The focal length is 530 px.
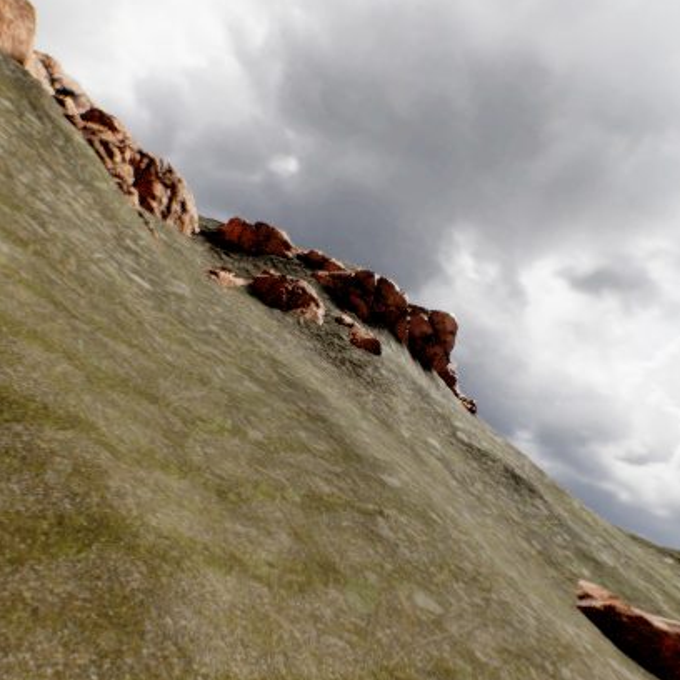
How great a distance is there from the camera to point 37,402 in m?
11.4

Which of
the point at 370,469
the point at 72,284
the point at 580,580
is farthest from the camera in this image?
the point at 580,580

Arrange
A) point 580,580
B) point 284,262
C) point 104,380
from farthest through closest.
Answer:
1. point 284,262
2. point 580,580
3. point 104,380

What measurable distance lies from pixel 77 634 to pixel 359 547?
907 centimetres

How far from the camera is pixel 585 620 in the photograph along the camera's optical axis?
23797 millimetres

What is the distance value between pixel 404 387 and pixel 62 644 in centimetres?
3465

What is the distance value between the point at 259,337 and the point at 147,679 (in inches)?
985

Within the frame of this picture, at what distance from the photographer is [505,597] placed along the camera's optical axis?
57.8 feet

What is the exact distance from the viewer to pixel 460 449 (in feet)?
124

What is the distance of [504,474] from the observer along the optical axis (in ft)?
125

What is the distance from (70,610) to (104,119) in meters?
48.2

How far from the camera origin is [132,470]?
37.8 ft

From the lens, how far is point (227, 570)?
35.3ft

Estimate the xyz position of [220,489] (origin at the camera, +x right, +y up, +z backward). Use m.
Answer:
(-3.02, -3.89, -13.80)

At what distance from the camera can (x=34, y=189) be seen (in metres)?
23.9

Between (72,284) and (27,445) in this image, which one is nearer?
(27,445)

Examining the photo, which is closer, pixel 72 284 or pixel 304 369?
pixel 72 284

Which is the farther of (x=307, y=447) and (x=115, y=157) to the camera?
(x=115, y=157)

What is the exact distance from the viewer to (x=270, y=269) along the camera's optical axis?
5152cm

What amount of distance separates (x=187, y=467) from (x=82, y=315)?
661 centimetres

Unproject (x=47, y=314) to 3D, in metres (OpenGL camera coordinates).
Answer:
(-8.03, 0.66, -15.35)

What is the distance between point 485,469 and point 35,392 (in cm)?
3194

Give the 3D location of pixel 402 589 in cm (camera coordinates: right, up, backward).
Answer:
(177, -692, -1434)
